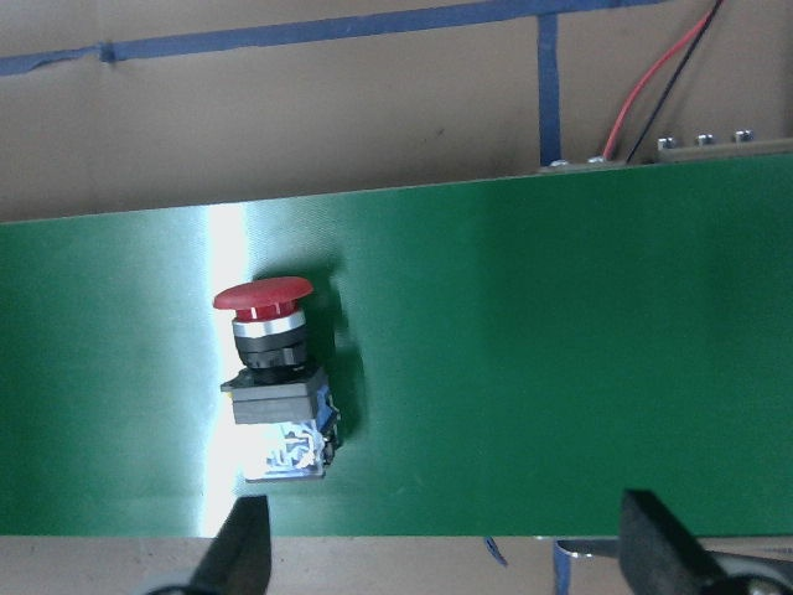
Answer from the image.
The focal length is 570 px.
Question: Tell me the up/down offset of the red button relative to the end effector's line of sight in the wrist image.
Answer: up by 2.1 inches

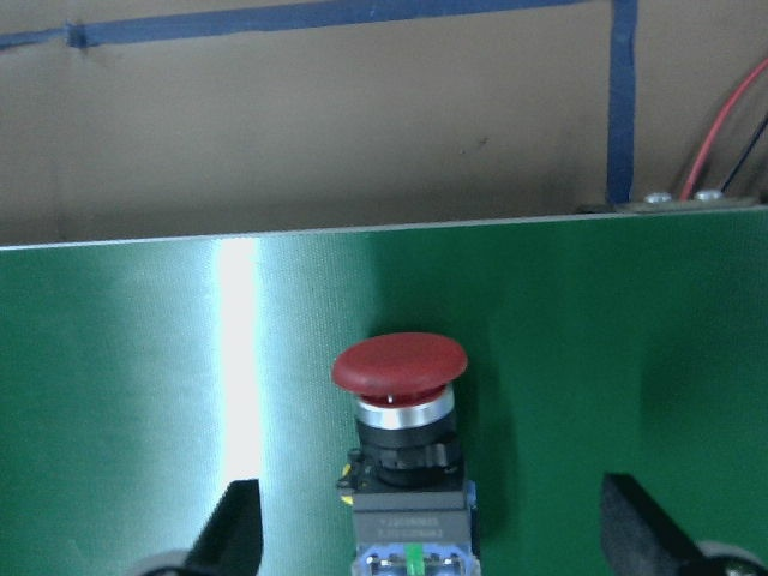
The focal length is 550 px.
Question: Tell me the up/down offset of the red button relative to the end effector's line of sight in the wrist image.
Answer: up by 1.4 inches

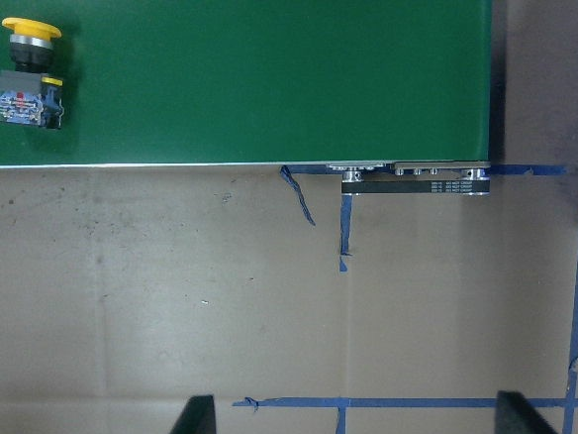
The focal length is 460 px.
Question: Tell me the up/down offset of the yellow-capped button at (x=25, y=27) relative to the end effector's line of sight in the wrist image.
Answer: up by 8.0 inches

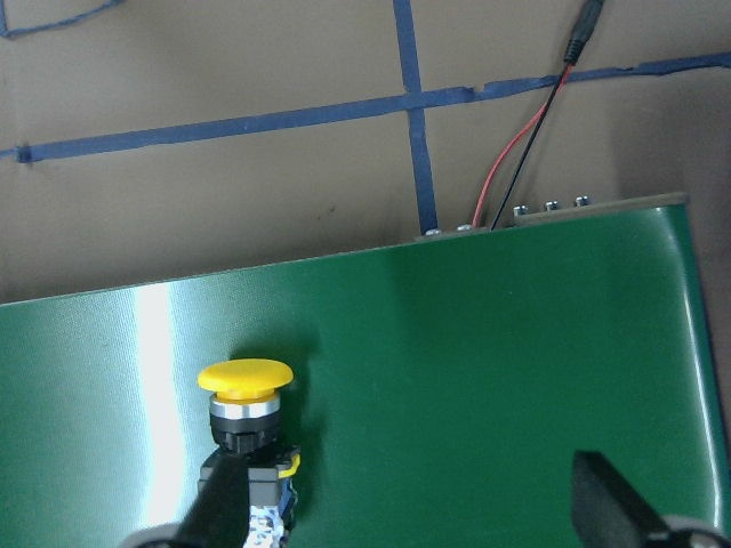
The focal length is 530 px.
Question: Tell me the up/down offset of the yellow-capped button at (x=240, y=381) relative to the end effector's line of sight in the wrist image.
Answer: up by 0.2 inches

